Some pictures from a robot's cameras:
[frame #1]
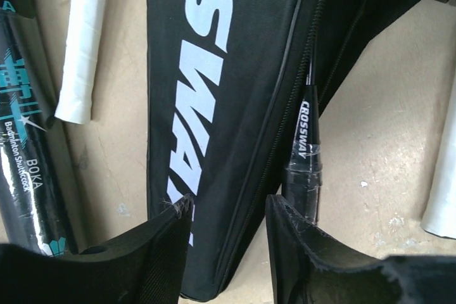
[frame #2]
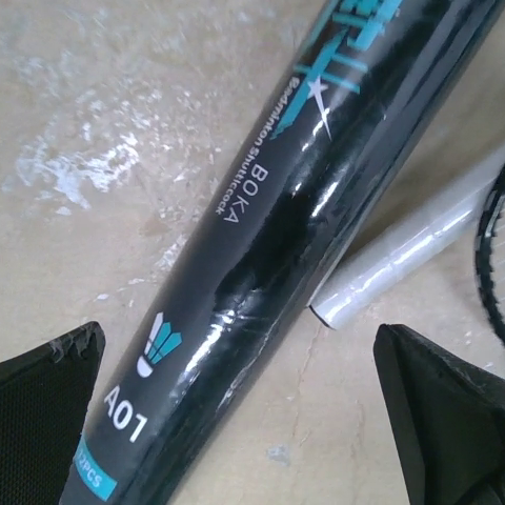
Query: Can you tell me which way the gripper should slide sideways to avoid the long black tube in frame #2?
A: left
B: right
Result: A
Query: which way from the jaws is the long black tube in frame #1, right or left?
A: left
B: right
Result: A
